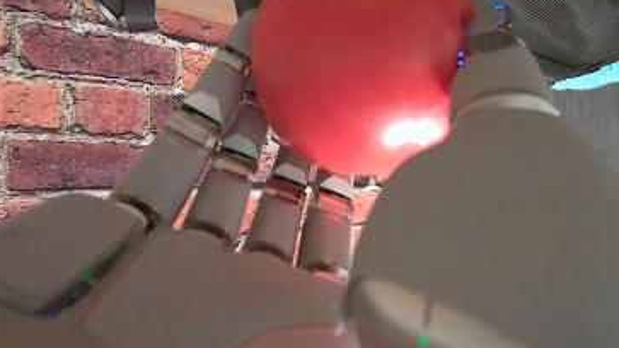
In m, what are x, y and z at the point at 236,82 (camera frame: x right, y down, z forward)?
(-0.024, -0.028, 0.123)

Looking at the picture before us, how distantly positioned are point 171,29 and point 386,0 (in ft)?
1.743

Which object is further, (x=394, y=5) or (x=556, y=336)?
(x=394, y=5)

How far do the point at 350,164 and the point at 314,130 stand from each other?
0.015 meters

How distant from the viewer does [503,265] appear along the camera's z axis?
5.0 centimetres

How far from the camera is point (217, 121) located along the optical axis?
11.3cm

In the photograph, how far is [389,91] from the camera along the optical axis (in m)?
0.102

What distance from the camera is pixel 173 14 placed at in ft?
1.827

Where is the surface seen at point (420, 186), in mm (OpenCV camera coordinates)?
(18, 2, 61)

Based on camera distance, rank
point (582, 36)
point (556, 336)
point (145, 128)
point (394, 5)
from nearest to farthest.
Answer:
point (556, 336) < point (394, 5) < point (582, 36) < point (145, 128)

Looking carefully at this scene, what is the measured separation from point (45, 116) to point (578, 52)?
1.931 ft

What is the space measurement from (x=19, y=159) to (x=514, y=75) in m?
0.558

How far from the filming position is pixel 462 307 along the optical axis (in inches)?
1.89

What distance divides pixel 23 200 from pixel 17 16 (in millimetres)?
213

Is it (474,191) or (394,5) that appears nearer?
(474,191)

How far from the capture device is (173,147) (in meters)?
0.101

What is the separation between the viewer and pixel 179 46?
0.565 meters

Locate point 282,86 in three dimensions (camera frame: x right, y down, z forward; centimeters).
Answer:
(-0.8, -2.4, 11.3)

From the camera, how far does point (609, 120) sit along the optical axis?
1.758 meters

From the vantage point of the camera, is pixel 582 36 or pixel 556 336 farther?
pixel 582 36

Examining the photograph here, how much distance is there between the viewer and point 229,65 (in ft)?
0.406

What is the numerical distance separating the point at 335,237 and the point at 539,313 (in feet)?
0.273

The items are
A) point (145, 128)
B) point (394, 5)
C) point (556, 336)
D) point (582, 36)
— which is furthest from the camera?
point (145, 128)
